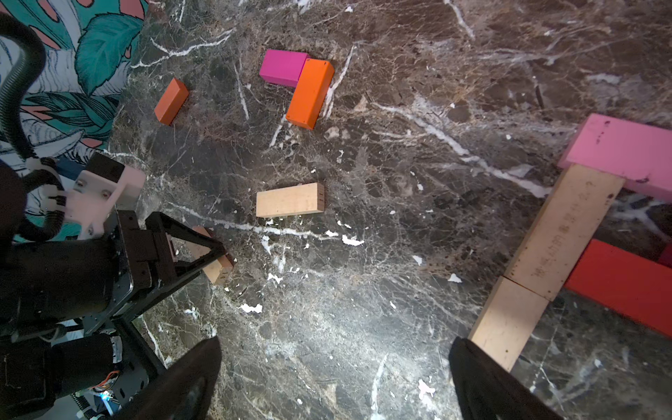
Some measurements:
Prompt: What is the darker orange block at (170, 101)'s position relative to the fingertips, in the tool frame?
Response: Shift 9.6 inches to the left, 2.9 inches up and 12.6 inches forward.

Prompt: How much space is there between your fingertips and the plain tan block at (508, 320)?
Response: Roughly 4.8 inches.

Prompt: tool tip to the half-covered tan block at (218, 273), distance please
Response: The gap is 8.4 inches.

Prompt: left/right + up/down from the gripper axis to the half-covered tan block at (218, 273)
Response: In the gripper's frame, pointing the fingers straight at the half-covered tan block at (218, 273) calls for a shift of 5.1 inches to the left and 3.3 inches down.

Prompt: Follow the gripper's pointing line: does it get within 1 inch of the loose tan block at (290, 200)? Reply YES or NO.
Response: NO.

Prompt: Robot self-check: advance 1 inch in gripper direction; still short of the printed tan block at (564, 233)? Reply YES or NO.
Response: YES.

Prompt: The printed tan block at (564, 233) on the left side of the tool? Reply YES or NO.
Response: NO.

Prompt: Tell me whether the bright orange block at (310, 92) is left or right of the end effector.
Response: Left, no doubt.

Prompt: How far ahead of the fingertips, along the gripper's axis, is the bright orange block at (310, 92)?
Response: Roughly 7.8 inches.

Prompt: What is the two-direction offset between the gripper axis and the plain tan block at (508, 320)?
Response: Aligning the claw with the plain tan block at (508, 320) in the tool frame takes 4.3 inches to the right and 1.2 inches down.

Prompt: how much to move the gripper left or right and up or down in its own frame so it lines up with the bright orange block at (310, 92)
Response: In gripper coordinates, pointing the fingers straight at the bright orange block at (310, 92) calls for a shift of 0.9 inches to the left and 3.4 inches up.

